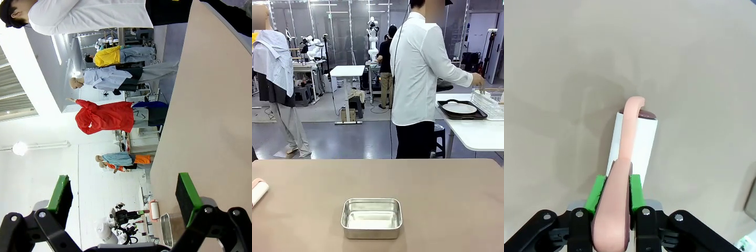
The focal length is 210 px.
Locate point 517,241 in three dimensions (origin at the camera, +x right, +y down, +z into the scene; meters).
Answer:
(-0.052, 0.054, 0.076)

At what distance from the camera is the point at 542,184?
217mm

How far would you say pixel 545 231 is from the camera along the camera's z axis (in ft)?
0.294

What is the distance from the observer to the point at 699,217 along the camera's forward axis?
1.202 feet

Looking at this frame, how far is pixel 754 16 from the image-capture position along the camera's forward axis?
31.6cm

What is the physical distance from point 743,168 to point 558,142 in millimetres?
377

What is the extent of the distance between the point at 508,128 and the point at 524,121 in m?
0.018

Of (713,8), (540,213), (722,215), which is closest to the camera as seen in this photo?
(540,213)

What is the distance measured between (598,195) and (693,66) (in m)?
0.221

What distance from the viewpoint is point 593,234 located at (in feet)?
0.312

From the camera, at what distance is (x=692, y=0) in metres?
0.247

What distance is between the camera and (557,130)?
21.1cm

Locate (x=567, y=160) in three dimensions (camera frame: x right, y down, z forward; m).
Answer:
(-0.069, 0.039, 0.224)

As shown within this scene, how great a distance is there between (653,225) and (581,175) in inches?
6.16

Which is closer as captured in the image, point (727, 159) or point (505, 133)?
point (505, 133)

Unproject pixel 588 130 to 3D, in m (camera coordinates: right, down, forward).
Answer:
(-0.046, 0.005, 0.227)

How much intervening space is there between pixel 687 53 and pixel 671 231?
23.1 cm

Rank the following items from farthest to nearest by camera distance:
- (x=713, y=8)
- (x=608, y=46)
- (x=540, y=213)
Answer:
(x=713, y=8), (x=608, y=46), (x=540, y=213)

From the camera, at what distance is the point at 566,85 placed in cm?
20.5

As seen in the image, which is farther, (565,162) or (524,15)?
(565,162)

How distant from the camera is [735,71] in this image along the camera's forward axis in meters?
0.314

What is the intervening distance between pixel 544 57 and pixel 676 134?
19.5 centimetres
